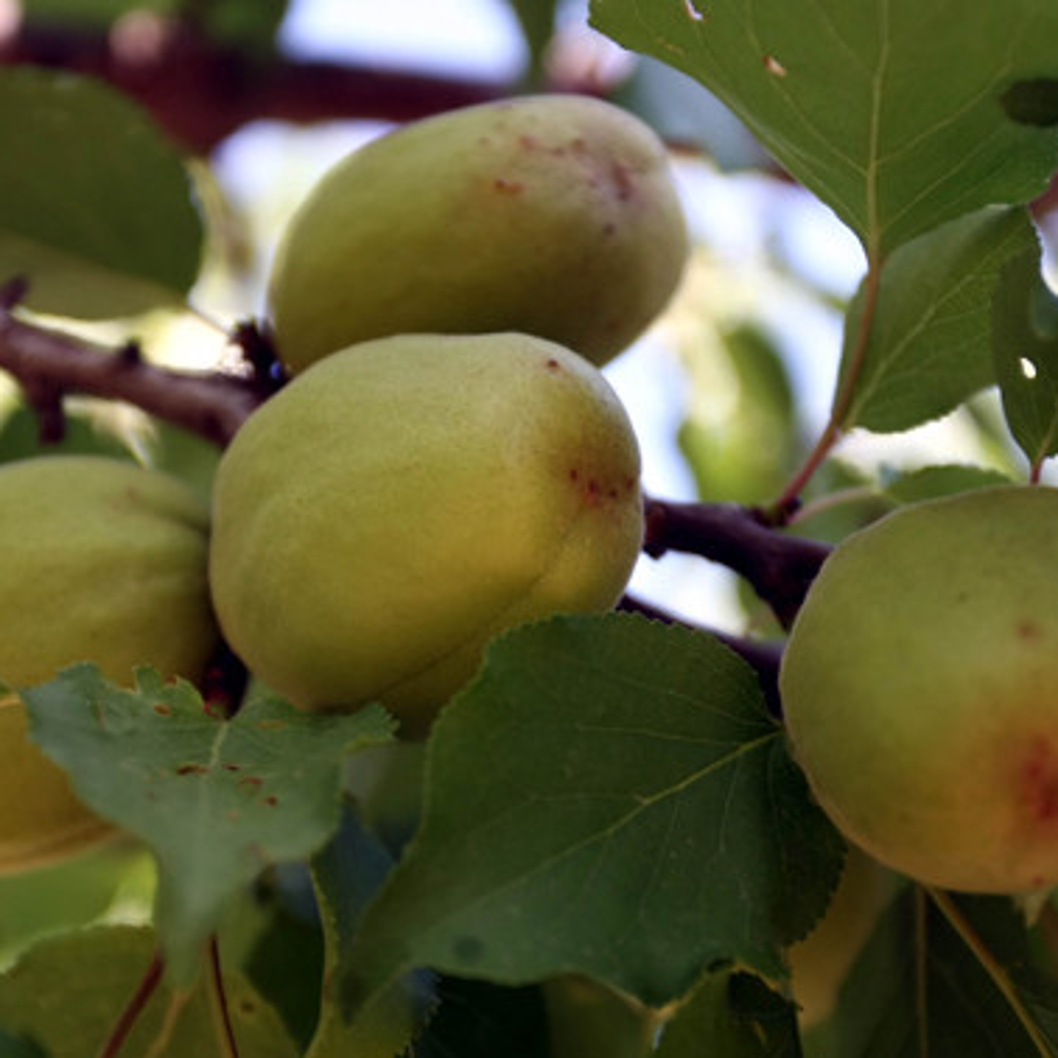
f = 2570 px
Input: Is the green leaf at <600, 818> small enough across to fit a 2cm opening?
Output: No
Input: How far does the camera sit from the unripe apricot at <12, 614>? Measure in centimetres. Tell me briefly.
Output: Estimated at 24.3cm.
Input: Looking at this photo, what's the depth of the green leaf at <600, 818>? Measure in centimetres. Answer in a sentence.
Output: I'd say 20.7cm.
